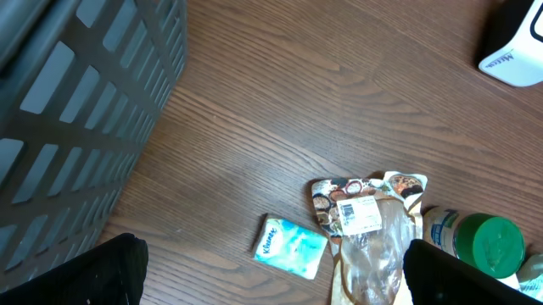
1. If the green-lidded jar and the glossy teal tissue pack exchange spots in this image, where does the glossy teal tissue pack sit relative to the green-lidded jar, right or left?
Right.
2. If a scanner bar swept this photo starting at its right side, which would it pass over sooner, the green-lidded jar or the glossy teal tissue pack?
The green-lidded jar.
